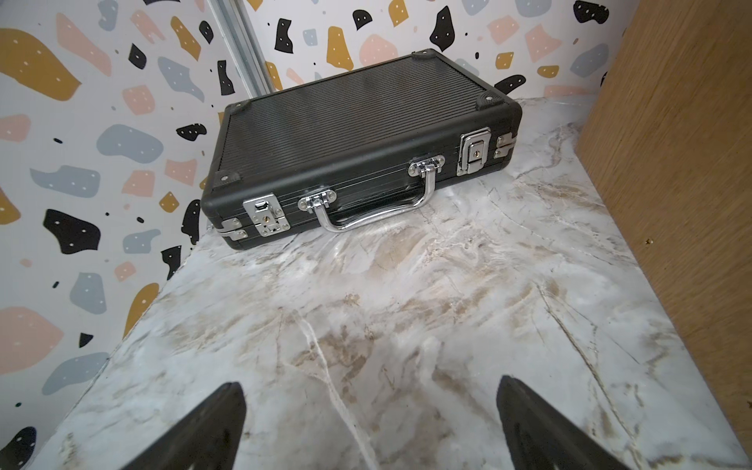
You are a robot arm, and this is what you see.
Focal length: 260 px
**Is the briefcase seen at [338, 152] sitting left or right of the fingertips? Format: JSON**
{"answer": "left"}

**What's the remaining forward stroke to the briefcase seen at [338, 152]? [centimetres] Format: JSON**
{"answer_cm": 17.9}

